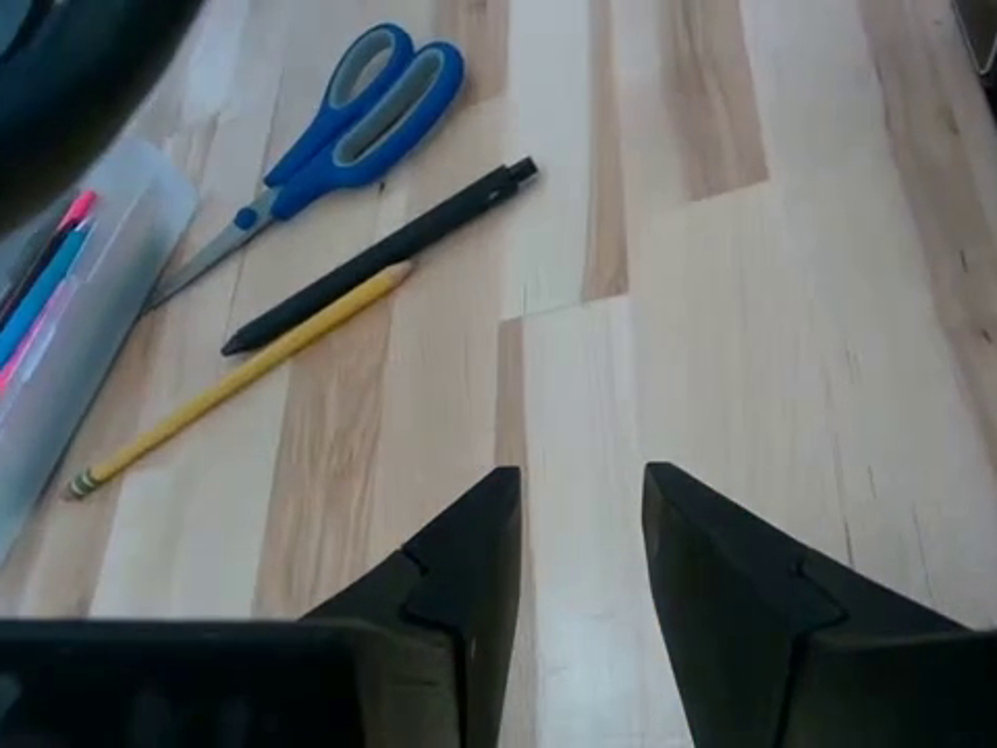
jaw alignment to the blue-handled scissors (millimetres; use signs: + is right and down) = -67, -75
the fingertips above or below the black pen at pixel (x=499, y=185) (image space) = below
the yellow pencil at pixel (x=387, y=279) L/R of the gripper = left
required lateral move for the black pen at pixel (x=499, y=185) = left
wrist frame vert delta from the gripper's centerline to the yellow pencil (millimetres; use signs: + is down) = -7
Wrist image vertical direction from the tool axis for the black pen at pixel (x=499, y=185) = up
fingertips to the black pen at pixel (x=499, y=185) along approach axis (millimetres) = 147
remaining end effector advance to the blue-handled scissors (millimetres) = 208
